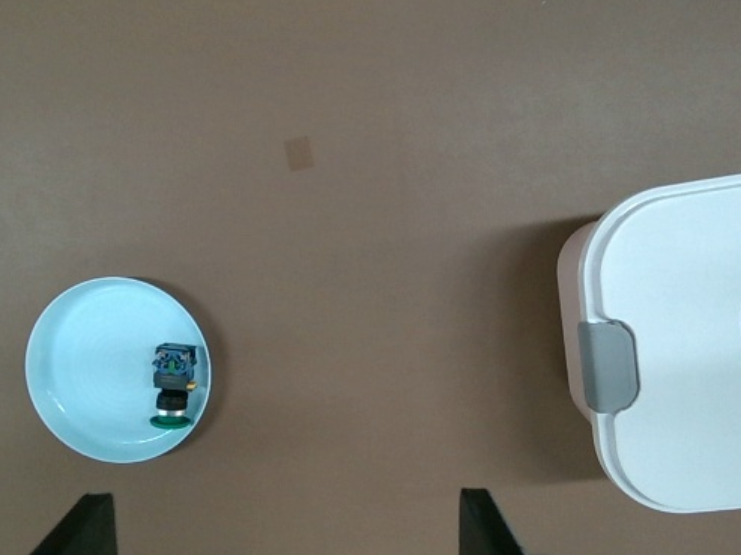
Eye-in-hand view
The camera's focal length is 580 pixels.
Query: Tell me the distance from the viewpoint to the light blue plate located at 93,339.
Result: 583 millimetres
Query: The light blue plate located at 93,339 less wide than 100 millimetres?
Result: no
